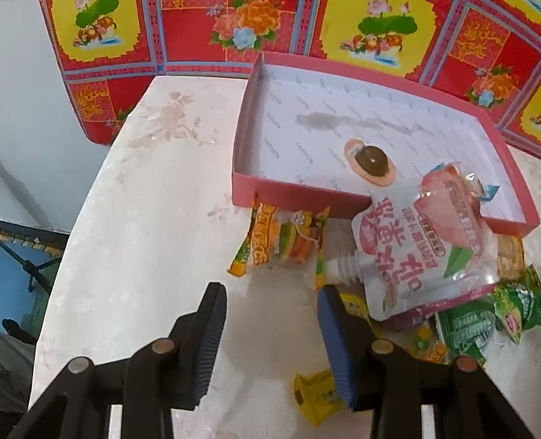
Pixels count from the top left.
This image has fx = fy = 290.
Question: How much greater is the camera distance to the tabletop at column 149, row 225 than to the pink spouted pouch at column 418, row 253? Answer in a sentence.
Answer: The tabletop at column 149, row 225 is more remote from the camera than the pink spouted pouch at column 418, row 253 by 4.8 centimetres.

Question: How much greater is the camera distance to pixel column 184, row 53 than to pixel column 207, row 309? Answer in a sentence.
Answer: Pixel column 184, row 53 is more remote from the camera than pixel column 207, row 309 by 15.9 centimetres.

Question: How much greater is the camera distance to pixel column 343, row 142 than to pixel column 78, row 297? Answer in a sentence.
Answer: Pixel column 343, row 142 is more remote from the camera than pixel column 78, row 297 by 9.2 centimetres.

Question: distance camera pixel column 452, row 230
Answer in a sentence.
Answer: From the lens, pixel column 452, row 230 is about 12.4 centimetres away.

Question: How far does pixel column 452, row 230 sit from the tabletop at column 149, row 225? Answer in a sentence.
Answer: Measured point to point, the tabletop at column 149, row 225 and pixel column 452, row 230 are 17.8 centimetres apart.

